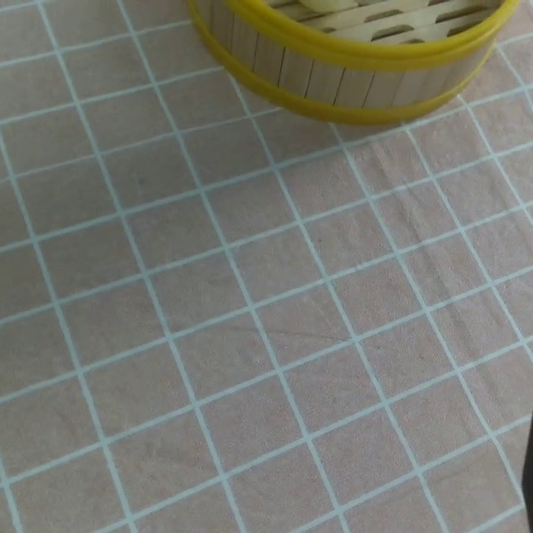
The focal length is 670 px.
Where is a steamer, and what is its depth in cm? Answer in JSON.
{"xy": [373, 82], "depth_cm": 39.8}
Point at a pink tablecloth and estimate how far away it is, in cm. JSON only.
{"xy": [314, 312], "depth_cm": 39.4}
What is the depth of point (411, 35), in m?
0.409
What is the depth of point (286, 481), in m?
0.354
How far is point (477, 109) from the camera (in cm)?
48.6
